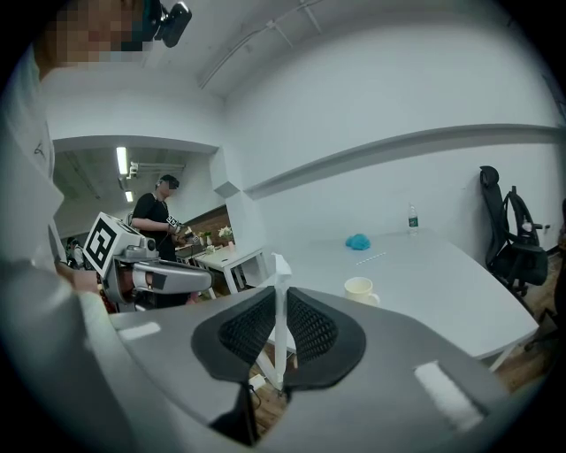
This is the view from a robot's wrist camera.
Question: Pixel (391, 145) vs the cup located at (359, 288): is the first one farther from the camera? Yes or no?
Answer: Yes

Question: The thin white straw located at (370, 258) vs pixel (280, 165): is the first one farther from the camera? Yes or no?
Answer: No

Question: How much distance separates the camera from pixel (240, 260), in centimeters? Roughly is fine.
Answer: 125 centimeters

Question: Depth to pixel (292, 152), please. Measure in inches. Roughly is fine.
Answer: 47 inches

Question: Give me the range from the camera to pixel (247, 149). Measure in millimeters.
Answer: 1500 millimeters

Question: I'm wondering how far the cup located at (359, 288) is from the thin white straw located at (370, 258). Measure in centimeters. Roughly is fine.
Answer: 35 centimeters

